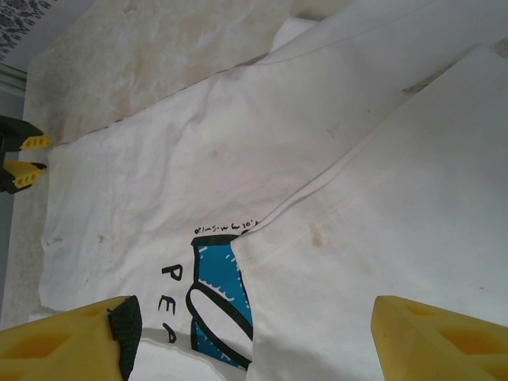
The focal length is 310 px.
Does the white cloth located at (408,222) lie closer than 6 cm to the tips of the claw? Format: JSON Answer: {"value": false}
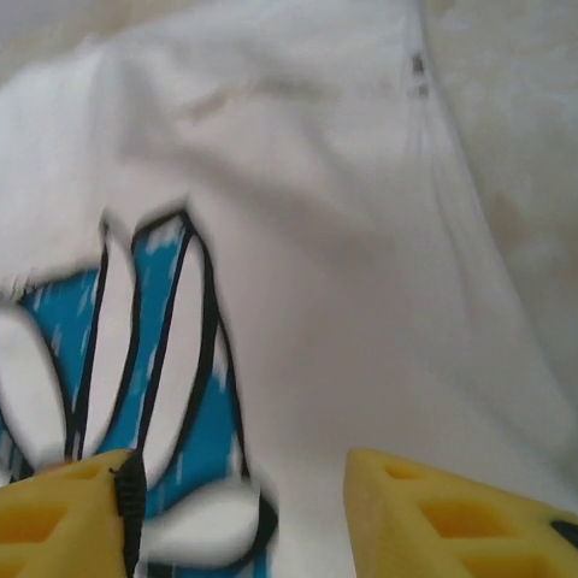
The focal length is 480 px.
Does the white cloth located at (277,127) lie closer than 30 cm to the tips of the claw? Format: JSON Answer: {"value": true}
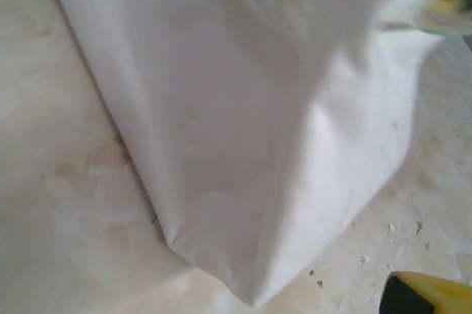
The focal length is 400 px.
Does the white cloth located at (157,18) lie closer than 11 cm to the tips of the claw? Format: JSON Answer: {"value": false}
